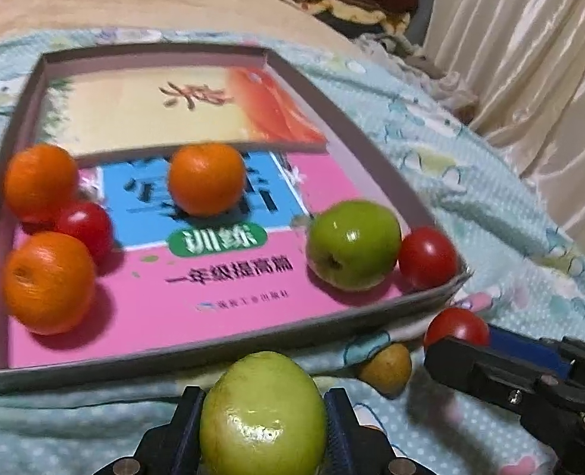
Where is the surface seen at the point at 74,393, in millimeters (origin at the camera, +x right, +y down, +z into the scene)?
(-72, 49, 97)

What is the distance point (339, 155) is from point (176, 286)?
163 mm

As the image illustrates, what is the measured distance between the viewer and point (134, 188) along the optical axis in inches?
7.51

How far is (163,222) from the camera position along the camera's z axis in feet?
0.59

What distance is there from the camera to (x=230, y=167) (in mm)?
179

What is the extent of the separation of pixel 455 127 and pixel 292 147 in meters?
0.28

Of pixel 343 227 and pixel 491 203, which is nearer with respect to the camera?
pixel 343 227

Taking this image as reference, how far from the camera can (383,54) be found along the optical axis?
51.68 inches

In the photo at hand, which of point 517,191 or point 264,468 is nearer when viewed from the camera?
point 264,468

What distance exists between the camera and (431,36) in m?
1.52

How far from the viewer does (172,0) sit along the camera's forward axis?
1.913 ft

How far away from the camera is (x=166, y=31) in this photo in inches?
15.13

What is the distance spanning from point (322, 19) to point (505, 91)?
2.586ft

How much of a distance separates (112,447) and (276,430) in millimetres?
64

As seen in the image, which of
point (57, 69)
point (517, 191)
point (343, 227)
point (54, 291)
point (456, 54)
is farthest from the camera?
point (456, 54)

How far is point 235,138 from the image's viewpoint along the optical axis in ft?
0.77

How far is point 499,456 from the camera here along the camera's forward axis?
0.14 meters

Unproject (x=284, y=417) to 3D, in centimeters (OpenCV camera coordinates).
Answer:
(-0.2, 4.8, 9.0)

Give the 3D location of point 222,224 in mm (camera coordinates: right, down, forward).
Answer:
(-36, -7, 190)

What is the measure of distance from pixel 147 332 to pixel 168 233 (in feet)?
0.18

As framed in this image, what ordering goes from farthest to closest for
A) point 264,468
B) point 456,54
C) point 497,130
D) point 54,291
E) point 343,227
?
point 456,54 → point 497,130 → point 343,227 → point 54,291 → point 264,468

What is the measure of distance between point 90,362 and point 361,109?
1.155 feet

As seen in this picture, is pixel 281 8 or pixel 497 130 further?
pixel 497 130
